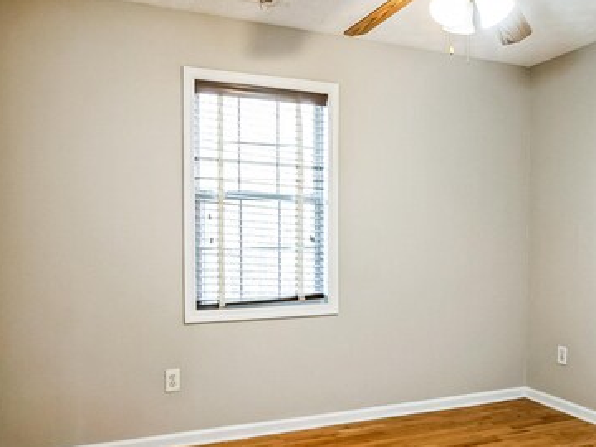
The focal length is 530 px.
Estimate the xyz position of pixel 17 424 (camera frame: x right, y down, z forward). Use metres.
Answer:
(-1.46, 1.06, 2.99)

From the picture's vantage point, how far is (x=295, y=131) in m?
3.46

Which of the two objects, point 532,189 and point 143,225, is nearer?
point 143,225

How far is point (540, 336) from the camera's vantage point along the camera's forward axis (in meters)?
3.83

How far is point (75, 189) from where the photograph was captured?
3.06m

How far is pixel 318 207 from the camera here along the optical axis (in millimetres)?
3523

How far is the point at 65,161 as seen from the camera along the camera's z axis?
120 inches

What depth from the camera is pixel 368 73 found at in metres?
3.56

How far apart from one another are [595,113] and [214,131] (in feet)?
8.31

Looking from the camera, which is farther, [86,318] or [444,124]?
[444,124]

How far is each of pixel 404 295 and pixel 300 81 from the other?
1.62m

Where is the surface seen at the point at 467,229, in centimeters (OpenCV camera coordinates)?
(128, 4, 382)

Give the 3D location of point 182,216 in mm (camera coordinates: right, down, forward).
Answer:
(-664, -45, 3216)

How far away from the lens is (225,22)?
3.28 metres

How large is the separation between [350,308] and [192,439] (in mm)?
1237

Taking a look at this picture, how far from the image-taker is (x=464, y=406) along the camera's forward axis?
148 inches

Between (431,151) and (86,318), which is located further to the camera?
(431,151)

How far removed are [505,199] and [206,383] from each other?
2525mm

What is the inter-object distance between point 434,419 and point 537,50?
269 cm

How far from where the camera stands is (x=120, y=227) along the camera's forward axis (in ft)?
10.2

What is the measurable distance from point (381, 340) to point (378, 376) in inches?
9.8
